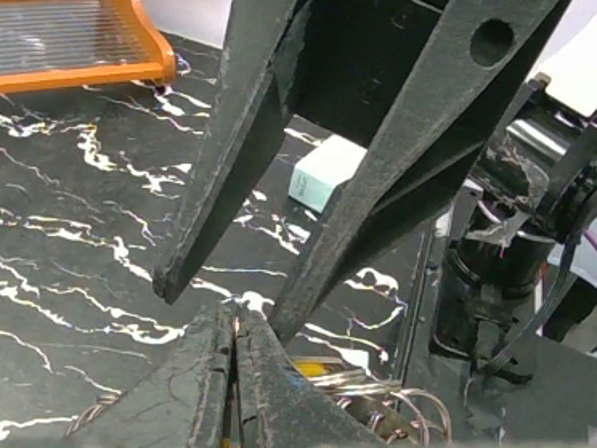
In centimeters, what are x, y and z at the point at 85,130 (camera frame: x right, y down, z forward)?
(-17.9, -7.8, 57.2)

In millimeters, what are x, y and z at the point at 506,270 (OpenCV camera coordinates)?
(146, 33, 503)

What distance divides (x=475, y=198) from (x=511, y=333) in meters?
0.11

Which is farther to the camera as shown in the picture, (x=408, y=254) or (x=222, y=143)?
(x=408, y=254)

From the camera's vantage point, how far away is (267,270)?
0.49 meters

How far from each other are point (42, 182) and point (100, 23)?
0.26 metres

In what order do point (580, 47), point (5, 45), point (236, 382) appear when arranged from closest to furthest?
1. point (236, 382)
2. point (580, 47)
3. point (5, 45)

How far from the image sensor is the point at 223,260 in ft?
1.60

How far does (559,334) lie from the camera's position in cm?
51.4

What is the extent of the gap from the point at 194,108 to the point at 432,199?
480 mm

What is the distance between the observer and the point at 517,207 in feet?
1.48

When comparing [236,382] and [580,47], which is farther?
[580,47]

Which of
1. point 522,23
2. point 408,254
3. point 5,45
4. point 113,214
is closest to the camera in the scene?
point 522,23

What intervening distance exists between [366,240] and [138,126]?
0.46 meters

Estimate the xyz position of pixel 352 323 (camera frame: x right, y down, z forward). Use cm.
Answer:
(3.5, 6.7, 47.2)

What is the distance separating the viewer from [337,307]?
48.2 centimetres

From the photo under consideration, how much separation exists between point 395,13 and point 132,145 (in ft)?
1.41

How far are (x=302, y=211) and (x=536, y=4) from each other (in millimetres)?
419

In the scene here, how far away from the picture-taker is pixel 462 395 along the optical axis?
1.466 ft

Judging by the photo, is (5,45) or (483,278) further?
(5,45)

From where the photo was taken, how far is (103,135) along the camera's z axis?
57.2cm

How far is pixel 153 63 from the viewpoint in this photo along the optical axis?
63.5 centimetres

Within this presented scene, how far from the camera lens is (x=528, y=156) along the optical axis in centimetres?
43.5
